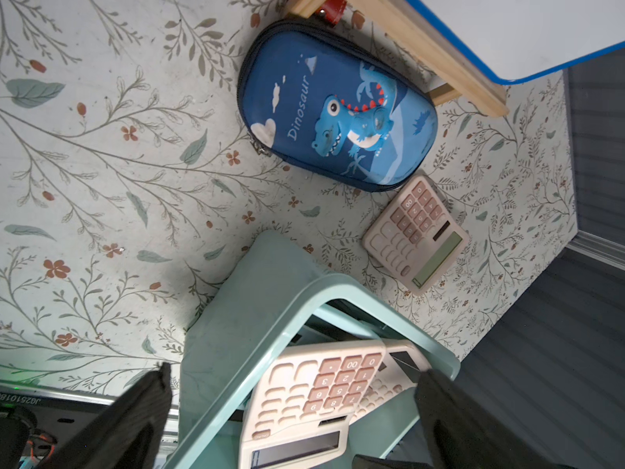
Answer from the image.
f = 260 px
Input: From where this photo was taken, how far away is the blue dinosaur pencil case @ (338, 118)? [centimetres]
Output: About 24.3 cm.
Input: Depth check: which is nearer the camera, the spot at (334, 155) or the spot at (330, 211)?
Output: The spot at (334, 155).
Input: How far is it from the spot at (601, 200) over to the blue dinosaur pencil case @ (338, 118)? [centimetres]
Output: About 73.2 cm.
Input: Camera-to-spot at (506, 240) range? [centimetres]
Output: About 57.5 cm.
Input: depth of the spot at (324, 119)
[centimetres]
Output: About 23.9 cm.
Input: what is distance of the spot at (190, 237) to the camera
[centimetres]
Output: About 26.3 cm.
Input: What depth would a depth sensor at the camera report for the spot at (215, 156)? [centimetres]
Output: About 24.3 cm.
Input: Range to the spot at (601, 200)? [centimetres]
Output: About 64.3 cm.
